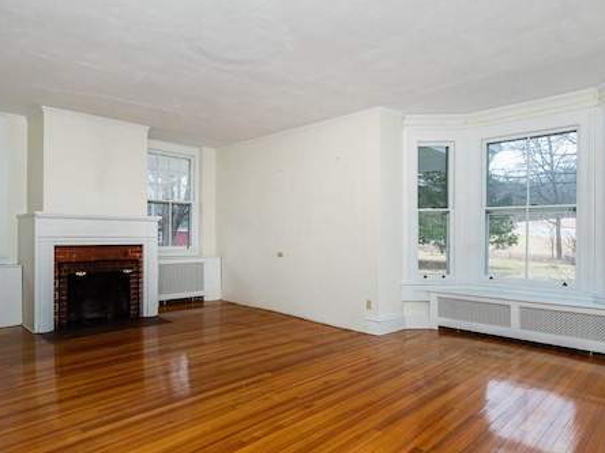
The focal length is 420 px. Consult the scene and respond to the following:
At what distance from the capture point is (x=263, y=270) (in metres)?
6.38

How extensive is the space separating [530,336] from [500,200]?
62.7 inches

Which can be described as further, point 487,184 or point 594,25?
point 487,184

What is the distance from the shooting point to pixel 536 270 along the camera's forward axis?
15.9ft

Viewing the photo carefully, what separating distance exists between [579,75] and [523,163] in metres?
1.20

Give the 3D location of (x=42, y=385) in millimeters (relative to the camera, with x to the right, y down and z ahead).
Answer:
(-1977, 1211, 3176)

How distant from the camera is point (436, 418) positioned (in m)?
2.71

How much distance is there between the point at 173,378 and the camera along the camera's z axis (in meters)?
3.35

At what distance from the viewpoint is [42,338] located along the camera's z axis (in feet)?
14.9

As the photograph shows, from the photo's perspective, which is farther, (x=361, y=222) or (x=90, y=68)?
(x=361, y=222)

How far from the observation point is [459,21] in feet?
9.62

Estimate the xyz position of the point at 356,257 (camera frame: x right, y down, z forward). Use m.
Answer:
(0.64, 0.37, 5.10)

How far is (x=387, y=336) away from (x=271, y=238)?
2290mm

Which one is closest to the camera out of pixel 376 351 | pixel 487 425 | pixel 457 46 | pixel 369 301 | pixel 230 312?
pixel 487 425

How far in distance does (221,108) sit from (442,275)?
3.39 m

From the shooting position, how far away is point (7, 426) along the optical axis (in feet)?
8.26

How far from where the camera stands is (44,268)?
188 inches

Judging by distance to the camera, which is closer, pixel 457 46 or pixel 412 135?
pixel 457 46

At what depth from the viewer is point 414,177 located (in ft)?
17.5

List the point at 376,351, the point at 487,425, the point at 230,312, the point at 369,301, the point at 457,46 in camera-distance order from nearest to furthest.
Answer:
1. the point at 487,425
2. the point at 457,46
3. the point at 376,351
4. the point at 369,301
5. the point at 230,312

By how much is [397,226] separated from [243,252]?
8.64 ft

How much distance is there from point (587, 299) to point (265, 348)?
3.30 m

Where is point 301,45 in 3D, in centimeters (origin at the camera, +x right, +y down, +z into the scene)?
(-1, -142, 327)
